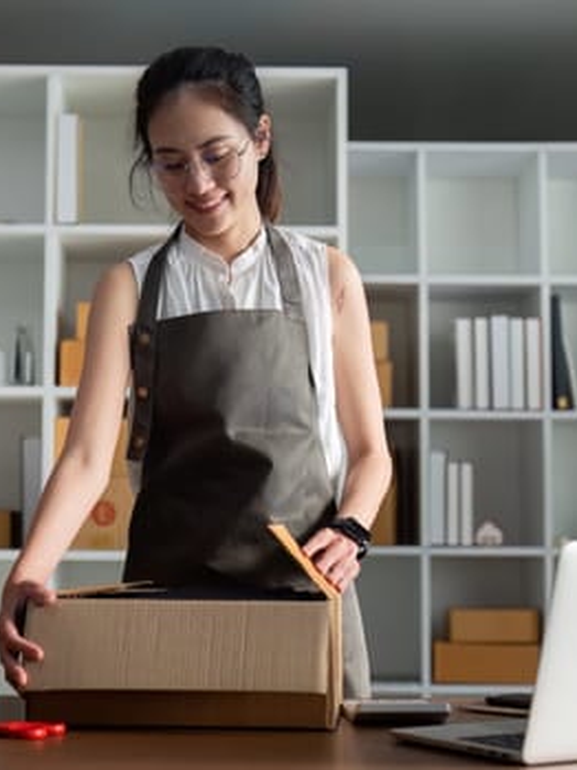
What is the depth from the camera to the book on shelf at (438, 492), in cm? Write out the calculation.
Opposite edges: (438, 450), (436, 545)
True size across the view ≈ 28.8 cm
Apparent size = √((438 - 436)² + (545 - 450)²) = 95 px
Focal length ≈ 1420 px
Distance = focal length · true size / apparent size = 1420 · 28.8 / 95 = 430.5 cm
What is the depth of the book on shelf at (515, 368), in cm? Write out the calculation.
Opposite edges: (516, 317), (516, 410)
True size across the view ≈ 28.3 cm
Apparent size = 410 - 317 = 93 px
Distance = focal length · true size / apparent size = 1420 · 28.3 / 93 = 432.1 cm
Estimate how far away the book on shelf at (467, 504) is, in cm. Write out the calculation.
Opposite edges: (467, 461), (466, 546)
True size across the view ≈ 25.6 cm
Apparent size = √((467 - 466)² + (546 - 461)²) = 85 px
Distance = focal length · true size / apparent size = 1420 · 25.6 / 85 = 427.7 cm
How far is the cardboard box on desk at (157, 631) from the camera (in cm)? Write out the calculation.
Opposite edges: (24, 627), (341, 627)
True size across the view ≈ 30.7 cm
Apparent size = 341 - 24 = 317 px
Distance = focal length · true size / apparent size = 1420 · 30.7 / 317 = 137.5 cm
